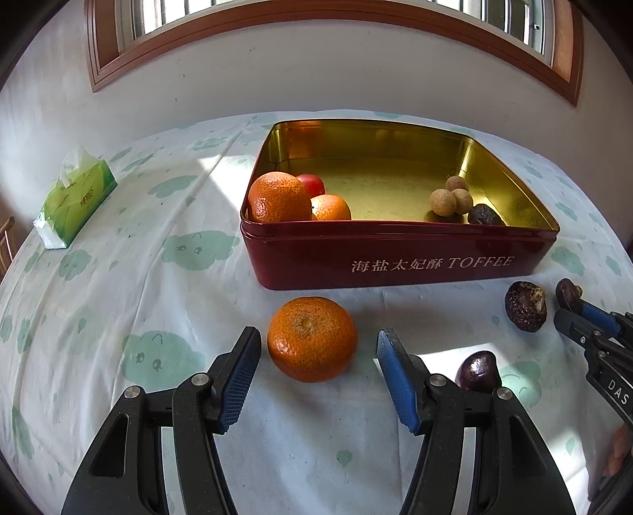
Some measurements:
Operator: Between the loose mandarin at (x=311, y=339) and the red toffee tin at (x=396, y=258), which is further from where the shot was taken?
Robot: the red toffee tin
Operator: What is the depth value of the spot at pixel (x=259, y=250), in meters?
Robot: ~0.125 m
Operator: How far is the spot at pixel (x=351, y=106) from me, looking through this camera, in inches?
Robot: ~19.3 in
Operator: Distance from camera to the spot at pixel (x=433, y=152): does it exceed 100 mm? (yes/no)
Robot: yes
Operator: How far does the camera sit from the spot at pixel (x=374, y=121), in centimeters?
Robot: ~22.5 cm
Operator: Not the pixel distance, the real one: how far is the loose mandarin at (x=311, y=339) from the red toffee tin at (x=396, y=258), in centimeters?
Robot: ~6.5 cm
